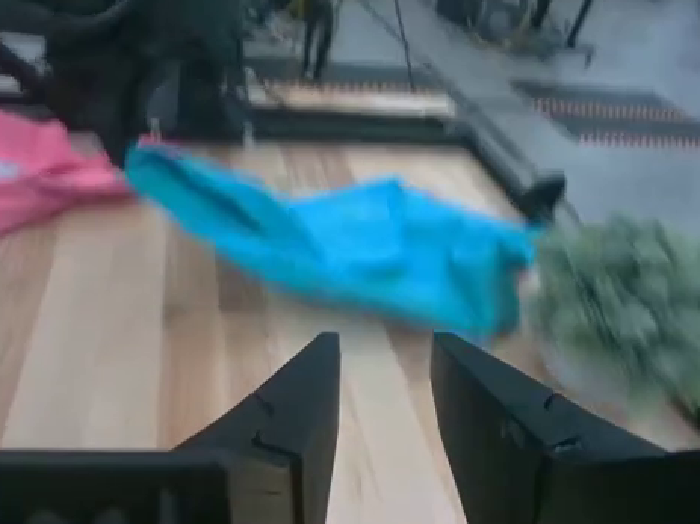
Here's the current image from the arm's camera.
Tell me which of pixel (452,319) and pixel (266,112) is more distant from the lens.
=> pixel (266,112)
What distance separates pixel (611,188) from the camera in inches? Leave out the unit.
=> 105.5
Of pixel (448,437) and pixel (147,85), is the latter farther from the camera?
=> Yes.
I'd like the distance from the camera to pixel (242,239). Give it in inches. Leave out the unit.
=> 14.4
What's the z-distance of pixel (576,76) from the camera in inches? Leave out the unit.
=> 162.6
